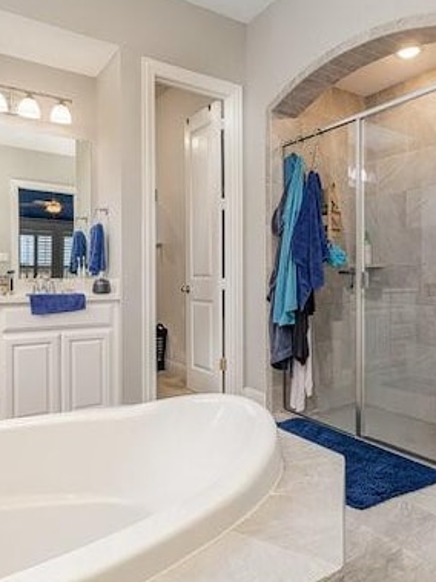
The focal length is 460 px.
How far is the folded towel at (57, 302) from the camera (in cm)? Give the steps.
Endpoints: (29, 304), (86, 304)
Real span ≈ 33.2 cm
Span in pixels = 86 - 29 = 57 px
Depth = focal length * real span / span in pixels = 460 * 33.2 / 57 = 267.9 cm
